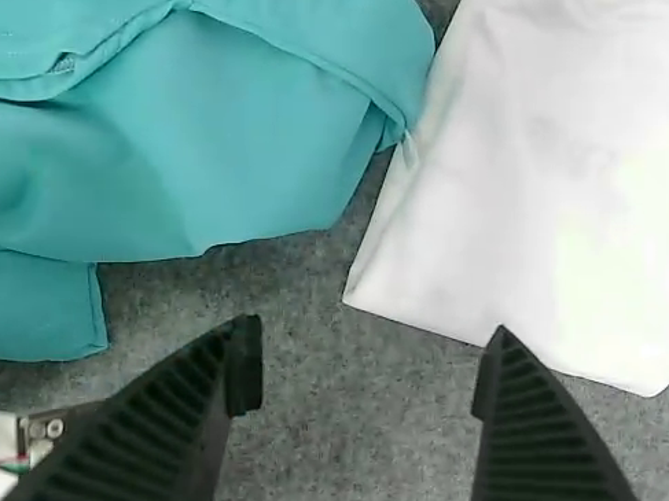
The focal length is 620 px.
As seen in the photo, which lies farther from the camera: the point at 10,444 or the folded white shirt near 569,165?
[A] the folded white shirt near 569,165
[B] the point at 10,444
[A]
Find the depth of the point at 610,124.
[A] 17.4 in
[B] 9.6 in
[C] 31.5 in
[B]
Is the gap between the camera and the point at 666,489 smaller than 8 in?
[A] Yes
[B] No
[B]
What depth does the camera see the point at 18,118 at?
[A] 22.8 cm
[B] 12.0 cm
[A]
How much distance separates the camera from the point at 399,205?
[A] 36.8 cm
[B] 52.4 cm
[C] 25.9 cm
[C]
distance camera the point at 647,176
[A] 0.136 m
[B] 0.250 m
[B]
